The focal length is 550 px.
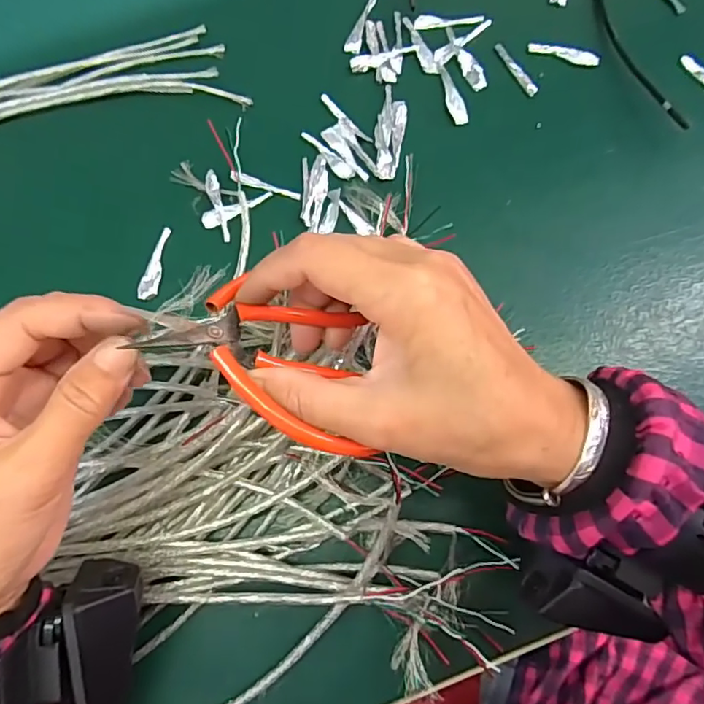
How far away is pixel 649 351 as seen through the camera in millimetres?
313

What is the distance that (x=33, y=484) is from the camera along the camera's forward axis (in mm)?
190

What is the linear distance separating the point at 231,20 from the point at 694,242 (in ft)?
1.085

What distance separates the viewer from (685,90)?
13.92 inches

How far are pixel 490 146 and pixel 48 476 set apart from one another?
0.303m

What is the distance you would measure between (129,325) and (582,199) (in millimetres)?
275

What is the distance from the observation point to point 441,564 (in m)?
0.287

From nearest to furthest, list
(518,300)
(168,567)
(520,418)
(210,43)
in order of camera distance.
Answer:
(520,418) → (168,567) → (518,300) → (210,43)

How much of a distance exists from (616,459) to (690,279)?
179 mm

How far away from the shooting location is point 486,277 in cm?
32.8

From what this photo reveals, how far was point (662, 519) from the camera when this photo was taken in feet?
0.670

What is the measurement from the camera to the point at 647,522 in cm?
20.6

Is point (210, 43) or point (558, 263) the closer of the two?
point (558, 263)

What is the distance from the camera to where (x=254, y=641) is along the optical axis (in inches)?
11.15

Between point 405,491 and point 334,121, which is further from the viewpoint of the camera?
point 334,121

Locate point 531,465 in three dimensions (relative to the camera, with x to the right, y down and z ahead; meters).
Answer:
(0.065, 0.041, 0.202)

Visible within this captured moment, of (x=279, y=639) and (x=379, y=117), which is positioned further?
(x=379, y=117)

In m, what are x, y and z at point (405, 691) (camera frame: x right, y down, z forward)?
(0.025, 0.157, 0.262)

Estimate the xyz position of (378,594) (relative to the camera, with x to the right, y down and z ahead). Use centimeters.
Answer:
(1.2, 11.2, 25.9)

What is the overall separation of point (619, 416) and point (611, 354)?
0.370 feet

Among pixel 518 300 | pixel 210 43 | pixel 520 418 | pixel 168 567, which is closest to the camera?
pixel 520 418

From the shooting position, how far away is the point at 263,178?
0.339 meters

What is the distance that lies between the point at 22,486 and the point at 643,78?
408 millimetres
